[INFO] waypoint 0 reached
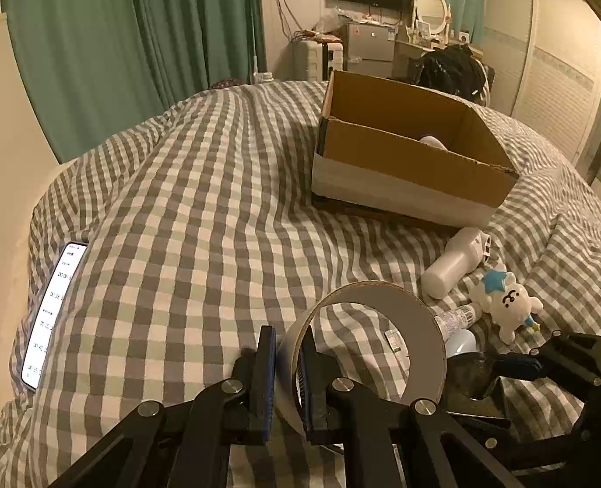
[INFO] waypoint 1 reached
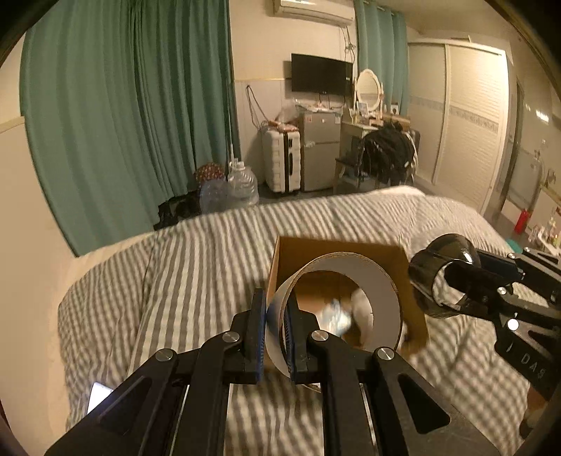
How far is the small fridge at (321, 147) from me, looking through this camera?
189.6 centimeters
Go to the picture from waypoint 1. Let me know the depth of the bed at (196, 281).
33.2 centimeters
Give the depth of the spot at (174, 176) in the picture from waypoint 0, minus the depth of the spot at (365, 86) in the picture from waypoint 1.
-167.7 centimeters
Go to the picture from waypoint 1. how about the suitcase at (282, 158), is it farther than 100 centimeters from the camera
yes
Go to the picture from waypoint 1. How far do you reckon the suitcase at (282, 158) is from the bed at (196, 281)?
171.7 centimeters
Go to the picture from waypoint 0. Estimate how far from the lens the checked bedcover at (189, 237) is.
16.7 centimeters
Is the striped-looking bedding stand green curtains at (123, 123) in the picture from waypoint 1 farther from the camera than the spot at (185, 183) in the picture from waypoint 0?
yes
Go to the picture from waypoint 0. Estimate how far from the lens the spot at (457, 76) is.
108.9 centimeters
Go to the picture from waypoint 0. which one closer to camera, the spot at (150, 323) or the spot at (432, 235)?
the spot at (150, 323)
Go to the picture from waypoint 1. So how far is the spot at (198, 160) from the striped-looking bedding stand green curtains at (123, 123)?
106.1 centimeters
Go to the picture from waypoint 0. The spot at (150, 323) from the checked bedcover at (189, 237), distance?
6.8 centimeters
